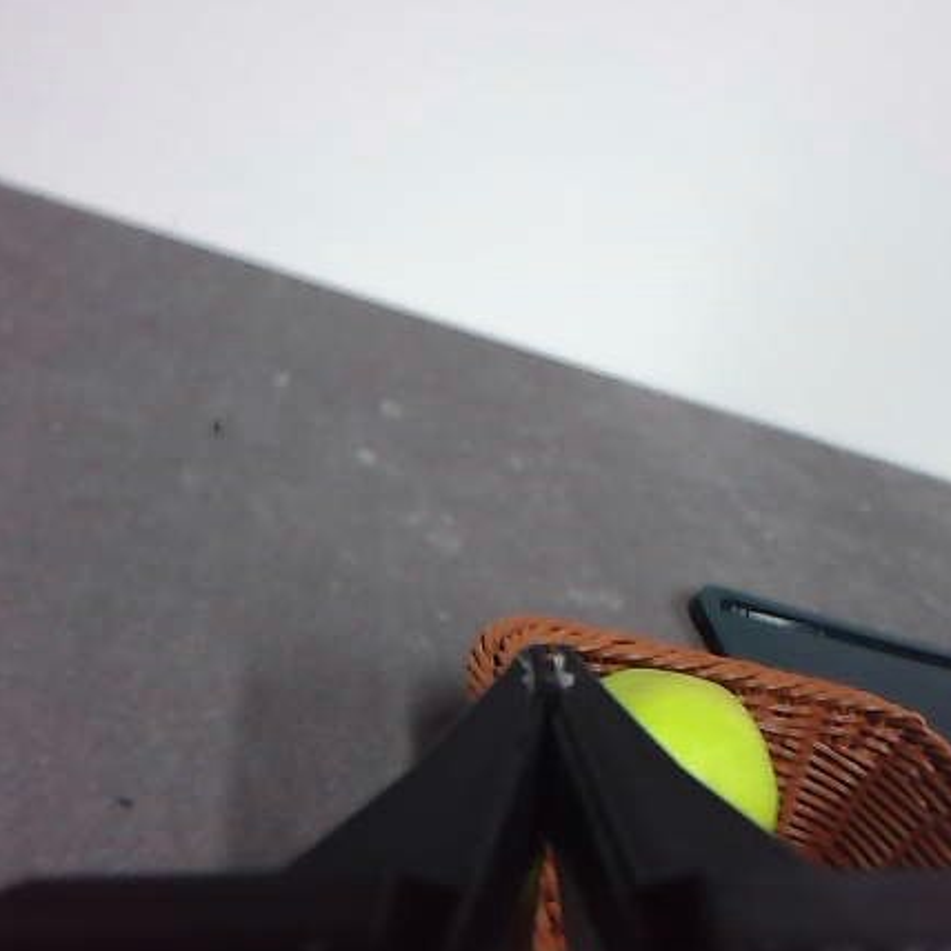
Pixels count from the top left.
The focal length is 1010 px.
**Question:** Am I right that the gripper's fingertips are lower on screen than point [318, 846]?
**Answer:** no

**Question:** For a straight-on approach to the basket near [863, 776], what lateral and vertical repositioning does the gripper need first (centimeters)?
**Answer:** right 12.0 / down 16.9

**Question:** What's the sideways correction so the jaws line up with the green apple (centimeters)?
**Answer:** right 4.5

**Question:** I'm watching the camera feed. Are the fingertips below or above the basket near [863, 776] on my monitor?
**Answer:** above

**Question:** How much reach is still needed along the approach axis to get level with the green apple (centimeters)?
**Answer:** 12.7

